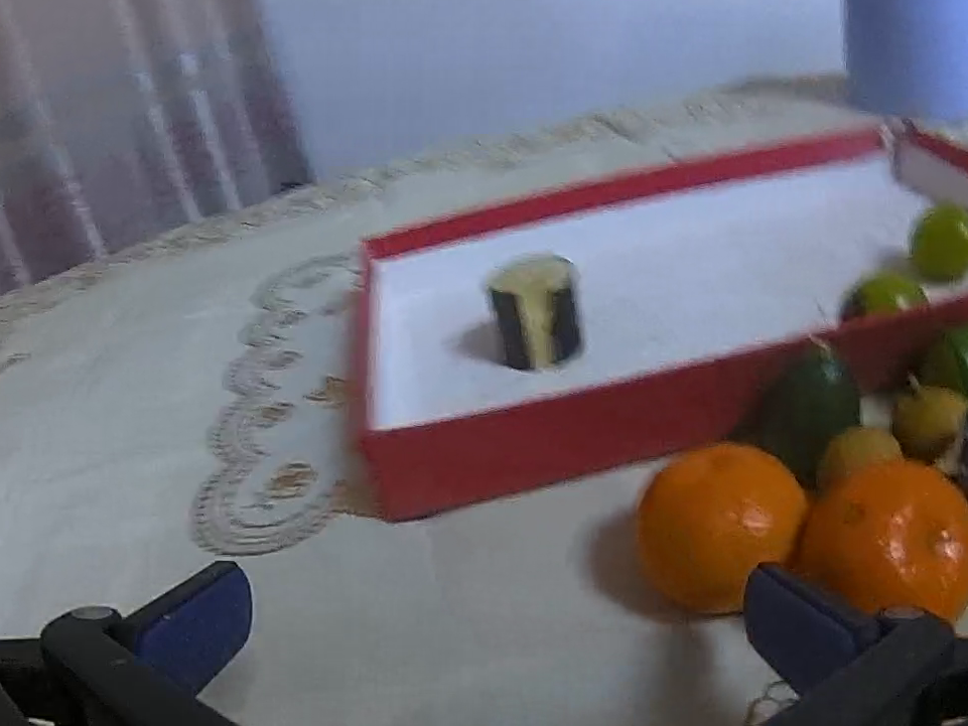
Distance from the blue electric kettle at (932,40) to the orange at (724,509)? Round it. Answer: around 21 in
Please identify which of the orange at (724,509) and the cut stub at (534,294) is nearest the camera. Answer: the orange
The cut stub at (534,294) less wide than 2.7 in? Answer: yes
